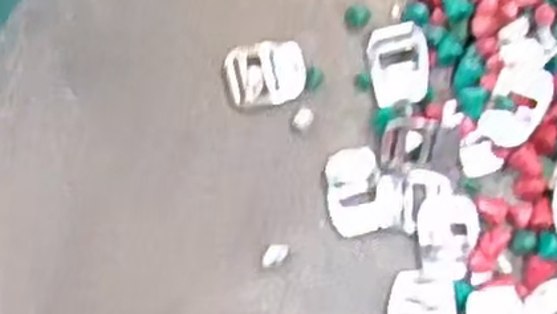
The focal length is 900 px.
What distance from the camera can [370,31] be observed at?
46.4cm

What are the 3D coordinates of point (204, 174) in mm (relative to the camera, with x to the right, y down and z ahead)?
(-37, 9, 451)

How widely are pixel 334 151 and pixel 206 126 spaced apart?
0.066m

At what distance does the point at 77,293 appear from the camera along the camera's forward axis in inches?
16.92

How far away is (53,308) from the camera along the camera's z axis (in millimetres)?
422

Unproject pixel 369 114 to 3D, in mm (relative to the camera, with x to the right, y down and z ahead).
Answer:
(46, -22, 460)

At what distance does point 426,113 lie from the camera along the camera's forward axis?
0.458 meters

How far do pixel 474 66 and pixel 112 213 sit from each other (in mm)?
195

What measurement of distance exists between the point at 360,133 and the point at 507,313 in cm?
11.4

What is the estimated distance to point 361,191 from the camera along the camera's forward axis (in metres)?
0.454

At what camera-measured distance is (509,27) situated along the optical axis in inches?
17.84

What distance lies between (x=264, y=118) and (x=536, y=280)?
0.157 m

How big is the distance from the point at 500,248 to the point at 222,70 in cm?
16.5

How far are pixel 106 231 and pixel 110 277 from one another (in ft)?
0.076

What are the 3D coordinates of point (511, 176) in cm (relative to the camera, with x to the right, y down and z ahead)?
(11.9, 1.0, 46.8)

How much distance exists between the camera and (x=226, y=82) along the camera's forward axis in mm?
454

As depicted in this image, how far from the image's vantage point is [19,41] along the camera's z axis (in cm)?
40.4

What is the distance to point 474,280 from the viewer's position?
46.1 cm
